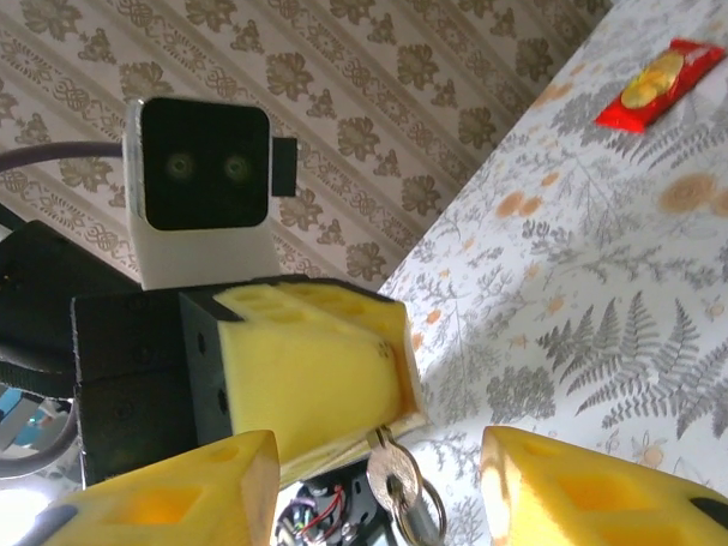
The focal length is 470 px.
The point at (358, 450) or the point at (209, 106): which one is farther away from the camera?
(A) the point at (358, 450)
(B) the point at (209, 106)
=> B
The point at (320, 501) is how far from the camera?
(A) 0.947 m
(B) 0.115 m
(C) 0.232 m
(D) 0.469 m
=> D
the camera and the point at (384, 279) more than 1 m apart?
(A) No
(B) Yes
=> A
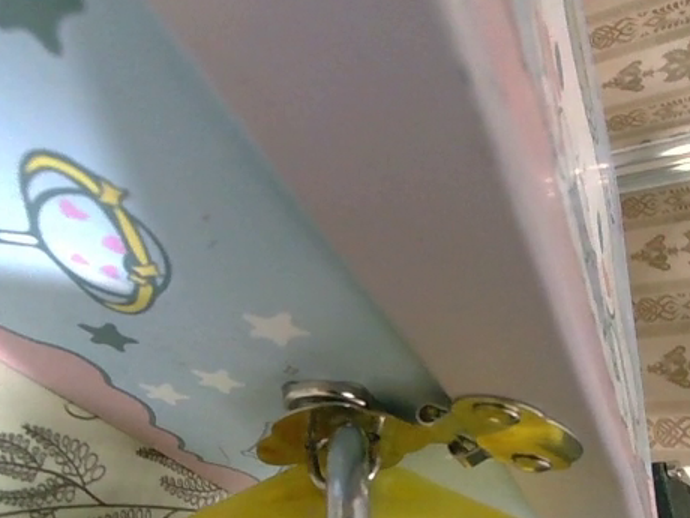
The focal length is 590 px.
The point at (146, 54) or the brass hasp at (423, 428): which one is farther away from the camera?
(A) the point at (146, 54)
(B) the brass hasp at (423, 428)
=> B
The point at (110, 424) is how far from the camera?
(A) 0.170 m
(B) 0.094 m
(C) 0.306 m
=> B
the camera and the point at (207, 319) more than 0.036 m apart?
(A) No
(B) Yes
=> B
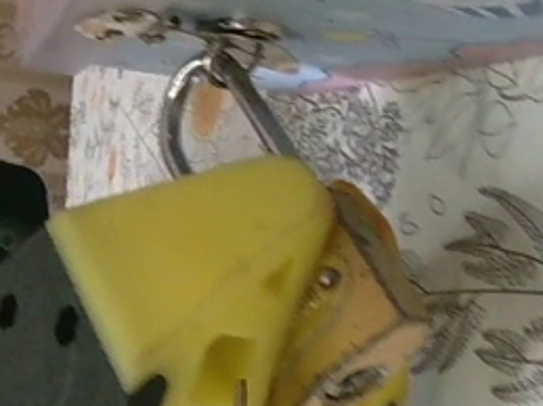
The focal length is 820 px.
The brass padlock at (353, 331) or the point at (458, 344): which one is farther away from the camera?
(A) the brass padlock at (353, 331)
(B) the point at (458, 344)
=> B
The point at (391, 93) is how far from the camera?
(A) 0.182 m
(B) 0.089 m
=> A
the camera and the point at (216, 17) more than 0.2 m apart?
(A) No
(B) Yes
=> A
